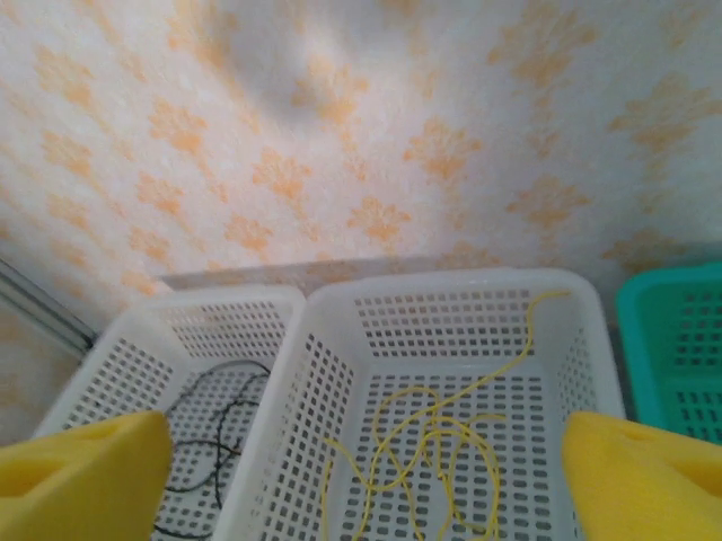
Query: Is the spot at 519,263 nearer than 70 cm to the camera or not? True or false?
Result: True
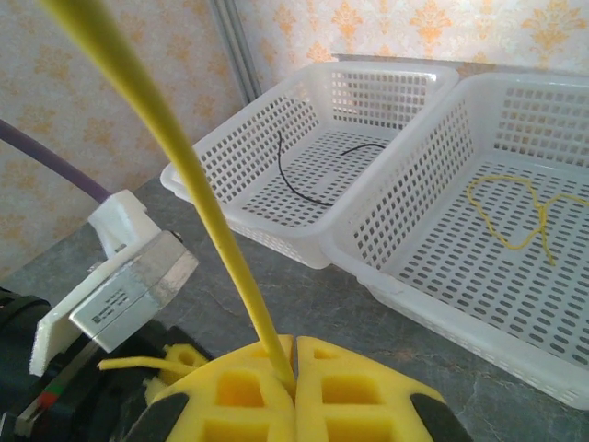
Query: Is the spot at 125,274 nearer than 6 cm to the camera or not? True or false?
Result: False
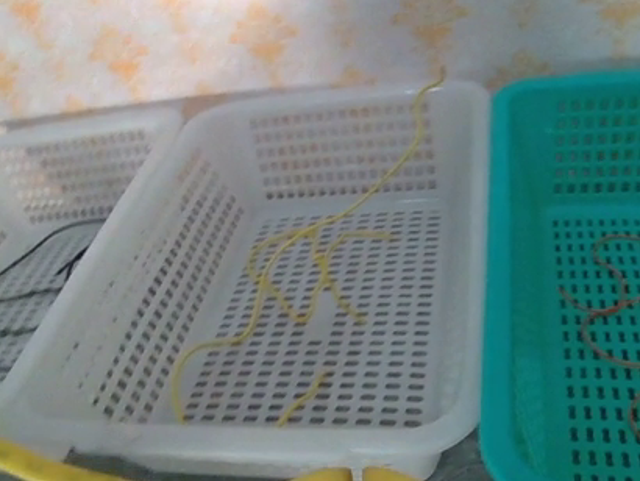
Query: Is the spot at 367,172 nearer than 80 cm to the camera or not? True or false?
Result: True
